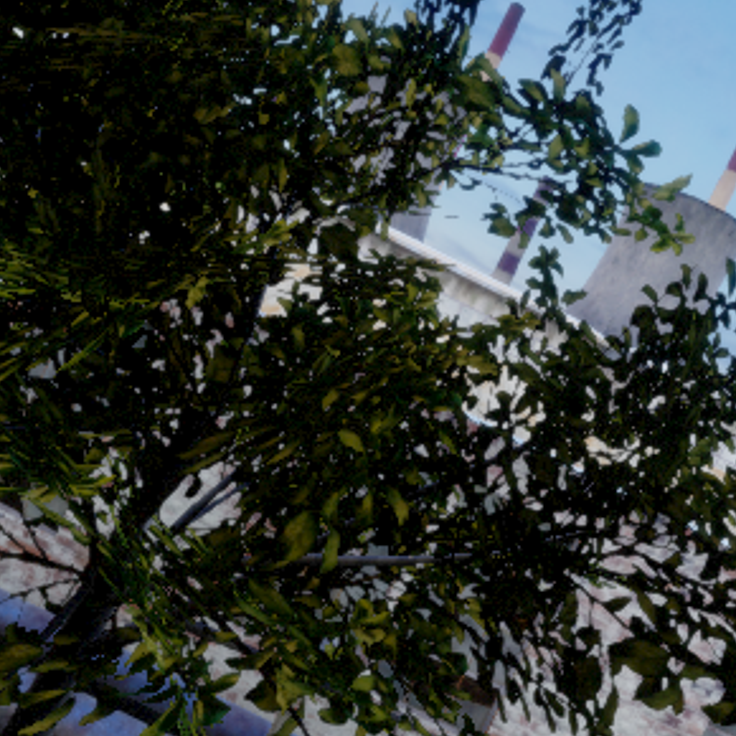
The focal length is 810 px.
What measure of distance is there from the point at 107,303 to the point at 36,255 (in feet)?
1.38

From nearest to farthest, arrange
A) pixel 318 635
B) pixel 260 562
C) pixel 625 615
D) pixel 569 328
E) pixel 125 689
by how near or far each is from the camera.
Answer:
pixel 318 635 → pixel 260 562 → pixel 569 328 → pixel 125 689 → pixel 625 615

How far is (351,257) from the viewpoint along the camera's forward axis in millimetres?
3783

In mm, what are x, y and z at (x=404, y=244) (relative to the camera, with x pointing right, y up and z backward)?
(1622, 5047, -32331)

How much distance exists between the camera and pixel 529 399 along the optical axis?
158 inches

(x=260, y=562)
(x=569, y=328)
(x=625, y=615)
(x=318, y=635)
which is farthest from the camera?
(x=625, y=615)

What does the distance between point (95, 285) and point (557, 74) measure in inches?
99.8

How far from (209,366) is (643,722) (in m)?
9.37

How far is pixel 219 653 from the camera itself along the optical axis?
442 inches

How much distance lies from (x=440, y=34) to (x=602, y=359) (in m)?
2.38

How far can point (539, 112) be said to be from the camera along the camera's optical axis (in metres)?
4.41

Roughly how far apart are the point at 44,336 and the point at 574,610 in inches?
87.3

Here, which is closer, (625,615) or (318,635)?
(318,635)

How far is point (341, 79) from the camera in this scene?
576cm

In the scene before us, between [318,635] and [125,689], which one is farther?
[125,689]

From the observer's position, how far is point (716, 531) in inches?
155

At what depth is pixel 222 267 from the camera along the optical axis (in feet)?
8.49

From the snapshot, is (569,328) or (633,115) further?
(569,328)

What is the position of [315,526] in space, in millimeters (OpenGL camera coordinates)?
(-213, -700, -3741)

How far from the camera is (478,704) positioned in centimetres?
1485

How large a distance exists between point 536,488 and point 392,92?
9.52ft

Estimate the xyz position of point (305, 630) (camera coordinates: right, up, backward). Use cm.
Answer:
(-25, -115, -371)

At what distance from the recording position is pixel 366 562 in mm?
4268
